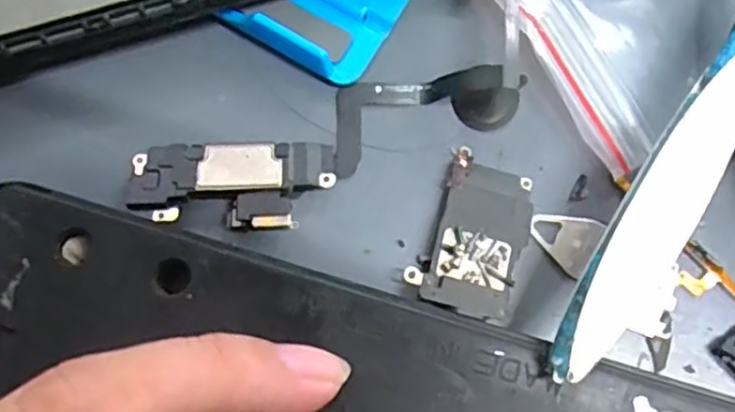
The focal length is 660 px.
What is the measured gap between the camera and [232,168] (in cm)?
14.4

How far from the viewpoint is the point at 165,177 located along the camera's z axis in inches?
5.61

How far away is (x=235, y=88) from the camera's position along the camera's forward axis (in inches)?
6.10

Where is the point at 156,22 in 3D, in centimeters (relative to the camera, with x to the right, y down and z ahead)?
(-4.6, -4.0, 14.5)

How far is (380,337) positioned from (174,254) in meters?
0.043

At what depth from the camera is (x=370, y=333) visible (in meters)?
0.128

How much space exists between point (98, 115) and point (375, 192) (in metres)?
0.066

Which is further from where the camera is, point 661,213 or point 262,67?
point 262,67

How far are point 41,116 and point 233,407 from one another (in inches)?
3.45

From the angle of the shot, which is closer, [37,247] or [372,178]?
[37,247]

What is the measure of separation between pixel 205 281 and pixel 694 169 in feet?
0.325

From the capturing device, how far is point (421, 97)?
0.505 feet

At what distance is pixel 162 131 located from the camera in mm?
153

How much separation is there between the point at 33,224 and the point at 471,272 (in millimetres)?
88

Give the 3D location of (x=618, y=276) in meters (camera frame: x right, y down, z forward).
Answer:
(0.047, 0.013, 0.125)

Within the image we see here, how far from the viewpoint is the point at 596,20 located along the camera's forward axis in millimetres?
158

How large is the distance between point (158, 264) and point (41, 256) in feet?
0.074

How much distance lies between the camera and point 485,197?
14.7cm

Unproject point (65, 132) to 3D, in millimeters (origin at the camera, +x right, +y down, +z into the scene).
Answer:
(-69, -17, 152)

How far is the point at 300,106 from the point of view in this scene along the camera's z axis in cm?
15.4

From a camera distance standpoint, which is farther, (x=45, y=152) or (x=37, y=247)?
(x=45, y=152)
